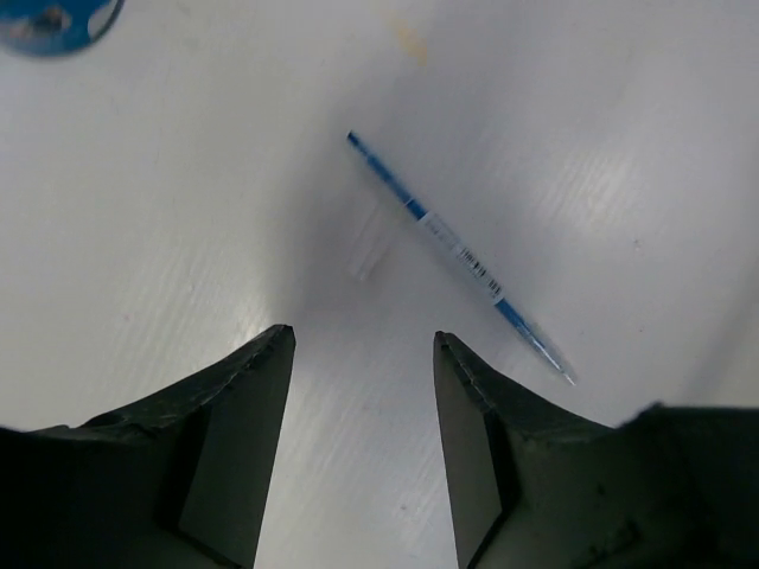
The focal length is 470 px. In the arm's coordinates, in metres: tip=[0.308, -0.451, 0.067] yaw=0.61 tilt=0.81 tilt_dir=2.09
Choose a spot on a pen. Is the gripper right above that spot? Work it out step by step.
Pen: at (428, 219)
Going straight down, the gripper lands at: (354, 318)
Gap right in the picture ≈ 0.031 m
Gap up in the picture ≈ 0.041 m
Picture right, in the arm's axes = (cos(yaw), sin(yaw)) = (cos(0.61), sin(0.61)) = (0.820, 0.573)
Picture up, in the arm's axes = (-sin(yaw), cos(yaw)) = (-0.573, 0.820)
Move = gap right × picture right + gap up × picture up = 0.031 × (0.820, 0.573) + 0.041 × (-0.573, 0.820) = (0.002, 0.051) m
Target = tip + move = (0.308, -0.451) + (0.002, 0.051) = (0.310, -0.400) m
Distance to move = √(0.002² + 0.051²) = 0.051 m
Lined up (within 0.02 m)? 0.051 ≥ 0.02, so no
